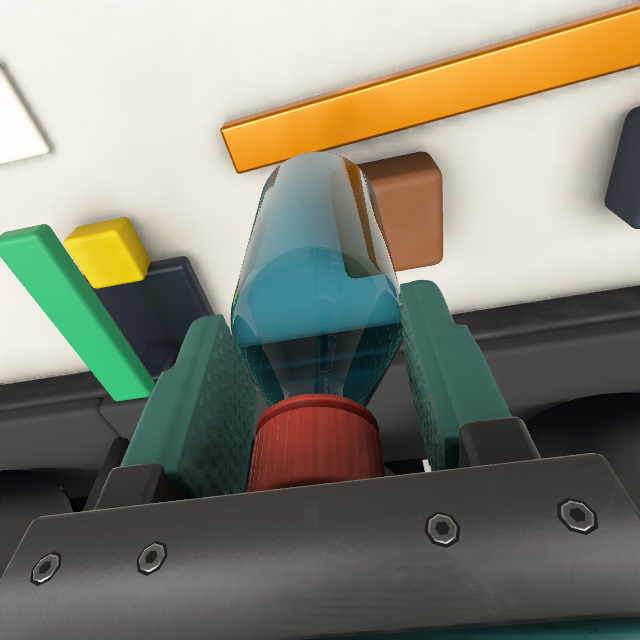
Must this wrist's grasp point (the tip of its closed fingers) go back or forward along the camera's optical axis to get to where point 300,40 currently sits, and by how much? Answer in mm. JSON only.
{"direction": "forward", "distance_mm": 141}

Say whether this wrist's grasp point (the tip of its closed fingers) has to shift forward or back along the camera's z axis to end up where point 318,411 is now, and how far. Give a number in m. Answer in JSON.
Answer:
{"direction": "back", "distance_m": 0.044}

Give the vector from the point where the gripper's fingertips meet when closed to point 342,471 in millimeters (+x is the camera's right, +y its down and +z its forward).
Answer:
(4, 21, -54)

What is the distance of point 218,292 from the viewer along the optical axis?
0.403 meters

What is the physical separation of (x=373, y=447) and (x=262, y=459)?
24 mm

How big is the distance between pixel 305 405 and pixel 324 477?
1.9 centimetres

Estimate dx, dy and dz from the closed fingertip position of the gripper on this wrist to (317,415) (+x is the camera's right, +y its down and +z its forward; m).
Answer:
(-0.001, 0.012, -0.045)

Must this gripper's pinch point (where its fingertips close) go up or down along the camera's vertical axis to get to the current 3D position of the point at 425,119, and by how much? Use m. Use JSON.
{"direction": "up", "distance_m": 0.149}

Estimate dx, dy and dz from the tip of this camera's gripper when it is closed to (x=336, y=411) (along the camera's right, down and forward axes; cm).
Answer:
(0.3, 1.2, -4.3)

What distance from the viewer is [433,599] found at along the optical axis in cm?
5.1

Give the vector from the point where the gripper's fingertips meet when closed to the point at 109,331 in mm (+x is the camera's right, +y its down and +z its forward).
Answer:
(-161, 1, 180)

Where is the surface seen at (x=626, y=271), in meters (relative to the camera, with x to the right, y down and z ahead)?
(0.294, -0.046, 0.391)

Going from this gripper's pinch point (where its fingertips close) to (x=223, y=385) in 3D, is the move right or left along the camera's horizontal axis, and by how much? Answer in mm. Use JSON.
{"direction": "left", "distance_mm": 27}

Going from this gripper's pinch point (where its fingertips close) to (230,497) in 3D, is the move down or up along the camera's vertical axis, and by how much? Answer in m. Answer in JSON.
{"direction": "down", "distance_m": 0.021}

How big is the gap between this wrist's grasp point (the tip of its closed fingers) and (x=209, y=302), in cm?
29.8

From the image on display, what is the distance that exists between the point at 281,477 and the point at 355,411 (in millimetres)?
23

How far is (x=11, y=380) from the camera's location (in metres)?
0.483

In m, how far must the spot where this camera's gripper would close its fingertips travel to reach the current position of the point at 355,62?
0.239

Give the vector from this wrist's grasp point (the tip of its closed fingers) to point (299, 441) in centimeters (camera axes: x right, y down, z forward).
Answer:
(-0.4, 1.6, -5.0)

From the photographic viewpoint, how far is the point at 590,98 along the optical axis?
295 millimetres
